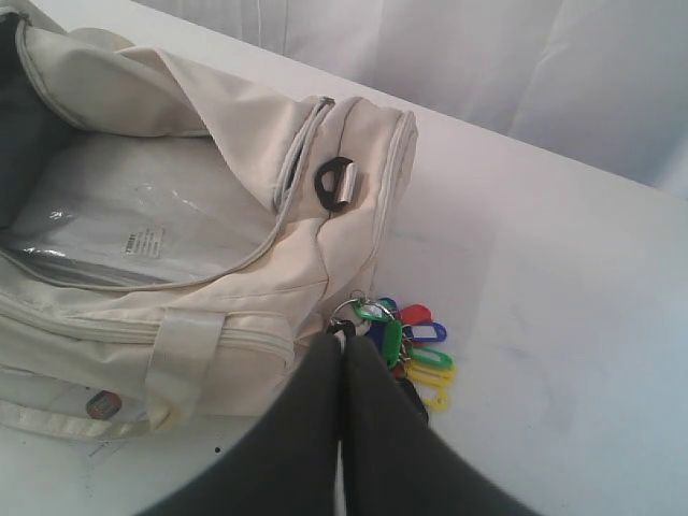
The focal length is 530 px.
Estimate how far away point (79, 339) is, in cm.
36.2
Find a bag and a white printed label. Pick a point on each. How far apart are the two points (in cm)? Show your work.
Bag: at (195, 214), depth ≈ 50.5 cm
White printed label: at (144, 242), depth ≈ 46.8 cm
Gap in the image plane ≈ 4.3 cm
Depth gap = 50.5 - 46.8 = 3.7 cm
Straight-line distance = sqrt(gap in the image plane^2 + depth gap^2) = sqrt(4.3^2 + 3.7^2) = 5.7 cm
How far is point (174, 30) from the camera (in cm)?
83.7
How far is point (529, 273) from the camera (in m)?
0.61
